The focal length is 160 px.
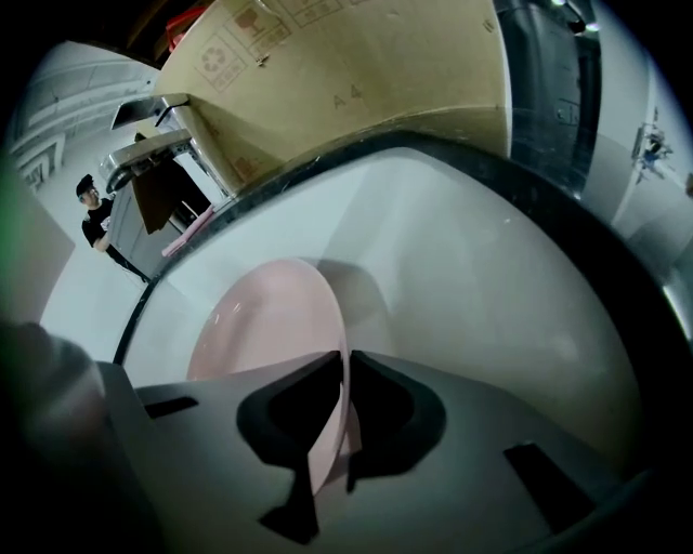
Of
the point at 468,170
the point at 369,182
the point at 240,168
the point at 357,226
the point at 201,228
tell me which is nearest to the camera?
the point at 468,170

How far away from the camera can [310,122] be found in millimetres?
160

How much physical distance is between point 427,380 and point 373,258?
0.107 metres

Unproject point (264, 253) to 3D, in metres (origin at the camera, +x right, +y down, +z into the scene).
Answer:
(-0.095, -0.022, 0.174)

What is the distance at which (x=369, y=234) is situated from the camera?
0.467ft

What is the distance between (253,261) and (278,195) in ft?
0.288

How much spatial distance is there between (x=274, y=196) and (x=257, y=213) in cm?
2.7

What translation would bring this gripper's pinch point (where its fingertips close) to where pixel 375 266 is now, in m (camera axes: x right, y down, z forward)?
(0.032, -0.059, 0.043)

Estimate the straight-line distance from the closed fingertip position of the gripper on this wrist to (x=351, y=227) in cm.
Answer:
10.4

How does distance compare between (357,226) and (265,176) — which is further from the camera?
(265,176)

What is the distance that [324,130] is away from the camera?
170 mm

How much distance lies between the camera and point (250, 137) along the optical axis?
0.536 feet

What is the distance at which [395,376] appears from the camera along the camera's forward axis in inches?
2.74

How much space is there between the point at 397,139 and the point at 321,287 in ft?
0.426

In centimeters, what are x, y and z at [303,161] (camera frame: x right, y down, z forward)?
(-3.9, -9.9, 12.6)

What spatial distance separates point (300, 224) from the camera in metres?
0.154

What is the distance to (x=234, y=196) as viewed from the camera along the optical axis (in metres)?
0.174

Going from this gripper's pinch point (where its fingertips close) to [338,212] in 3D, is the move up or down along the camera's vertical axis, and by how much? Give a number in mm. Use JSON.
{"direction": "up", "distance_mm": 109}

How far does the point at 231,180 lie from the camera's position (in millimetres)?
174

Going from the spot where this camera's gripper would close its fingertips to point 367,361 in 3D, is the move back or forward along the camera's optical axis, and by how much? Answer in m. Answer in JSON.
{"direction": "back", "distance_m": 0.022}

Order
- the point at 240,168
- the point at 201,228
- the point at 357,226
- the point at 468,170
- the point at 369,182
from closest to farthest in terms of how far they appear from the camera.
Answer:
1. the point at 468,170
2. the point at 369,182
3. the point at 357,226
4. the point at 201,228
5. the point at 240,168

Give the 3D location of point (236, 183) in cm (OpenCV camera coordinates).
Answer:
(-15.4, -12.4, 18.4)

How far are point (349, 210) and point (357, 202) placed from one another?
1.1 cm

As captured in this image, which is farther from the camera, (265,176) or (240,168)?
(240,168)

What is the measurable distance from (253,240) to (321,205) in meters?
0.086

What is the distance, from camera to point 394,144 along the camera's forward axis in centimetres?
10.1

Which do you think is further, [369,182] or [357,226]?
[357,226]
